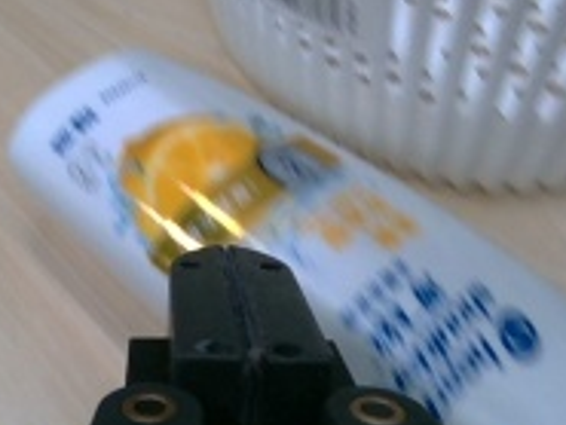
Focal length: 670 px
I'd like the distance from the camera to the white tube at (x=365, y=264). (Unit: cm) ~13.2 centimetres
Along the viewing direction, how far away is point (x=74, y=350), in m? ~0.161 metres
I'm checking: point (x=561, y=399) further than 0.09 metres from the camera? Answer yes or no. yes
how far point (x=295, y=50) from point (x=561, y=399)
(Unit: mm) ~98 millimetres
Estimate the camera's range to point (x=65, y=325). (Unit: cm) ~16.5 centimetres
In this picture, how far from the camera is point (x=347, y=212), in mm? ~140 millimetres
